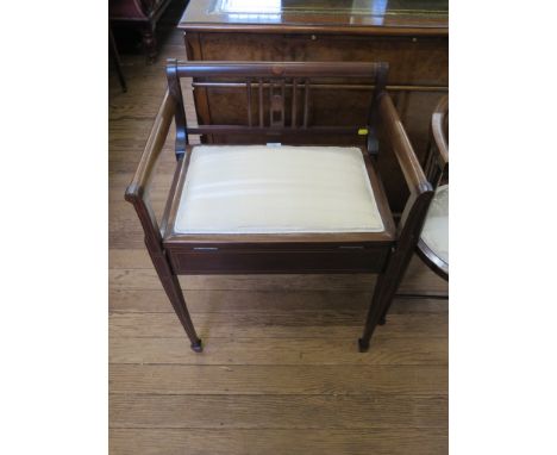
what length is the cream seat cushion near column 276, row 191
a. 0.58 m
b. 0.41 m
b.
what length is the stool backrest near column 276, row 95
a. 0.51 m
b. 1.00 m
a.
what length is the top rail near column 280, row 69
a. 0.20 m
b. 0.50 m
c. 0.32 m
b.
